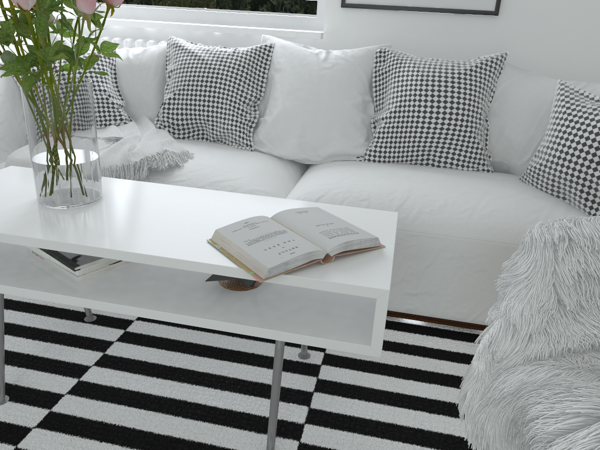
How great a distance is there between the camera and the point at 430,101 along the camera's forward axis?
2.02m

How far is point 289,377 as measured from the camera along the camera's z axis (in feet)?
5.06

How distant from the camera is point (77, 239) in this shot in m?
1.16

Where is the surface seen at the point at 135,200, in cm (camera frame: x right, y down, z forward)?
(-45, -7, 141)

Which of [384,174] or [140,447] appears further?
[384,174]

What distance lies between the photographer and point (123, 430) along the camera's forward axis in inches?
51.9

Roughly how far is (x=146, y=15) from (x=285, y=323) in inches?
91.5

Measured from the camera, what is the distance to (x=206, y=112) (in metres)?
2.23

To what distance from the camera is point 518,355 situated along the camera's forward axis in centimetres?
93

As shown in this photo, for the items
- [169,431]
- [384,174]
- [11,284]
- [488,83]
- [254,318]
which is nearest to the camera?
[254,318]

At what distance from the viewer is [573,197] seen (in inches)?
69.5

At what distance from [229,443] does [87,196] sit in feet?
2.37

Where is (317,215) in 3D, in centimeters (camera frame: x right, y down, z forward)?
(4, -2, 127)

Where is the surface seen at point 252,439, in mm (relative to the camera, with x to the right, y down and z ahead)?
(-120, 543, 1317)

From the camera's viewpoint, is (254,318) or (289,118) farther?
(289,118)

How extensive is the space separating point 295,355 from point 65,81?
1028 millimetres

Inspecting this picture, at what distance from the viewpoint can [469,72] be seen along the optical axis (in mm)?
2044

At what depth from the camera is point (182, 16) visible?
9.19 feet

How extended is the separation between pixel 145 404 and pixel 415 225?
978mm

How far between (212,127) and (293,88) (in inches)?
15.4

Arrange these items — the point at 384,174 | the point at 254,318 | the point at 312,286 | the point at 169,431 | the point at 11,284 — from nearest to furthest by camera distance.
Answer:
the point at 312,286
the point at 254,318
the point at 11,284
the point at 169,431
the point at 384,174

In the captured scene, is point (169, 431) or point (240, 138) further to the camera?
point (240, 138)

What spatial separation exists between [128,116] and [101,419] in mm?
1388
